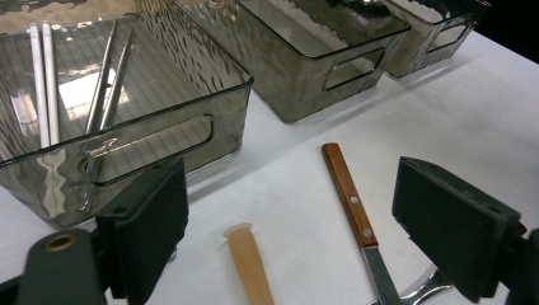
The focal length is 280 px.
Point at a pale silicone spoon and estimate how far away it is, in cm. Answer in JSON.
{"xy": [248, 262], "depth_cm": 17.9}
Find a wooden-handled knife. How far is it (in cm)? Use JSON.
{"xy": [348, 193], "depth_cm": 22.6}
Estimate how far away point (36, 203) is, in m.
0.153
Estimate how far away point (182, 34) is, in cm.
26.1
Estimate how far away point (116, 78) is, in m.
0.277
